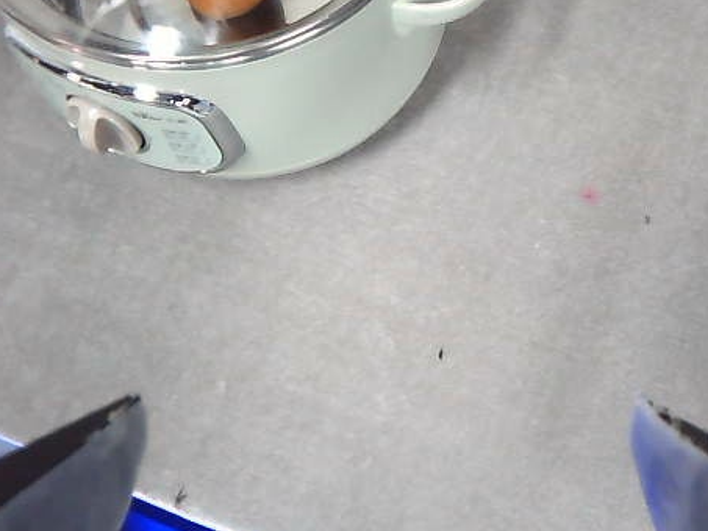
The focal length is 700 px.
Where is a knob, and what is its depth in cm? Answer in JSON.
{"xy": [103, 131], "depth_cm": 34.6}
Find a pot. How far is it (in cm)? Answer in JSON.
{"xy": [263, 92], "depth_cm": 32.9}
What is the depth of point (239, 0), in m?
0.390
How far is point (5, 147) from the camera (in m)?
0.442
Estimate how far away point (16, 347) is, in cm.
40.8
